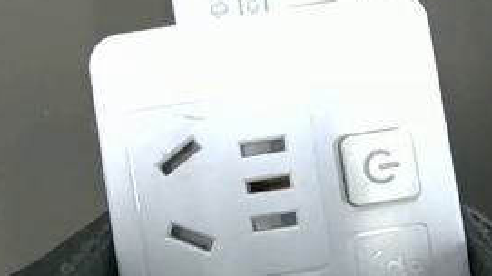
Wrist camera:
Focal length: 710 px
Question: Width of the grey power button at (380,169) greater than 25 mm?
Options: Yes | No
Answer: No

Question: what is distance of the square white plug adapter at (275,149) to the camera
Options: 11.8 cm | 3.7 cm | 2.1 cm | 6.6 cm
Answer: 11.8 cm

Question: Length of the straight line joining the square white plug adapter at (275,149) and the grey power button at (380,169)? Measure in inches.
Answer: 0.7 in

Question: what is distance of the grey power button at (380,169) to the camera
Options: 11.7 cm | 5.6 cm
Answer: 11.7 cm

